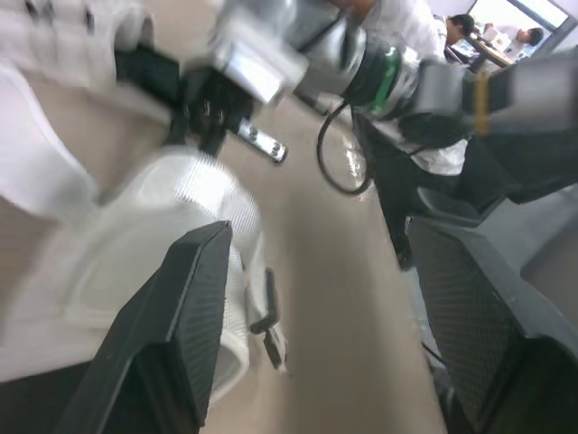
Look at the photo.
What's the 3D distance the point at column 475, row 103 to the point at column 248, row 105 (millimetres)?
210 mm

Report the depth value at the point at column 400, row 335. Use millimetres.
309 mm

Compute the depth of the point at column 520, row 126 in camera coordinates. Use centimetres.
31.1 cm

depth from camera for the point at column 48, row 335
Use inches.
6.1 in

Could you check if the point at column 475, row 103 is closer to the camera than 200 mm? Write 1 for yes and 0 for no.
0

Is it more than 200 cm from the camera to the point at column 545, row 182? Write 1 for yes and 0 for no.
0

